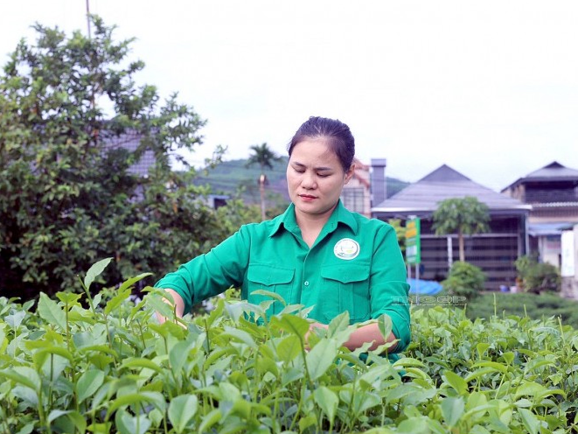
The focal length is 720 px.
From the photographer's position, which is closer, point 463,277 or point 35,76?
point 35,76

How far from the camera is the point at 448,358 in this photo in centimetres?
160

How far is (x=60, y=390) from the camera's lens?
83 cm

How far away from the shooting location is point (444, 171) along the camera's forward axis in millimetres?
44550

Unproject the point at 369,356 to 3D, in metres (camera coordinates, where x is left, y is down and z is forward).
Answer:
(-0.12, 0.20, 1.05)

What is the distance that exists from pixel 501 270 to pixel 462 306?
38.1 meters

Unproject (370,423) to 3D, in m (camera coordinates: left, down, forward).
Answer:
(-0.10, 0.26, 0.92)

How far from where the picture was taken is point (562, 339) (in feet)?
5.78

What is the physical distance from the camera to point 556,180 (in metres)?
41.2

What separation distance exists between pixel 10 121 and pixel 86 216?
3.33 ft

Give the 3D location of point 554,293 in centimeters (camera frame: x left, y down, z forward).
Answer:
(-990, 285, 2704)

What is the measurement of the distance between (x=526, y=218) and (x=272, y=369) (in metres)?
40.9

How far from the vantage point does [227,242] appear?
80.1 inches

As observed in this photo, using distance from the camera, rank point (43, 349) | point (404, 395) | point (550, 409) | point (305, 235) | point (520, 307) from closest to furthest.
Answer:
point (43, 349) < point (404, 395) < point (550, 409) < point (305, 235) < point (520, 307)

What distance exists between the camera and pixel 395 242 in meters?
1.94

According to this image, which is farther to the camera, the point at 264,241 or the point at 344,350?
the point at 264,241

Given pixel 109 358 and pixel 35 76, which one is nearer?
pixel 109 358

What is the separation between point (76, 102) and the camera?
5646 millimetres

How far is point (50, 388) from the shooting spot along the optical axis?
817 millimetres

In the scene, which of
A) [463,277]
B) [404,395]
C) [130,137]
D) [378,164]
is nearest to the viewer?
[404,395]

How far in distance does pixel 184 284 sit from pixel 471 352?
2.41 feet

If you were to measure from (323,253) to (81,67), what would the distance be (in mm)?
4315

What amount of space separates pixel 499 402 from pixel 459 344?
823mm
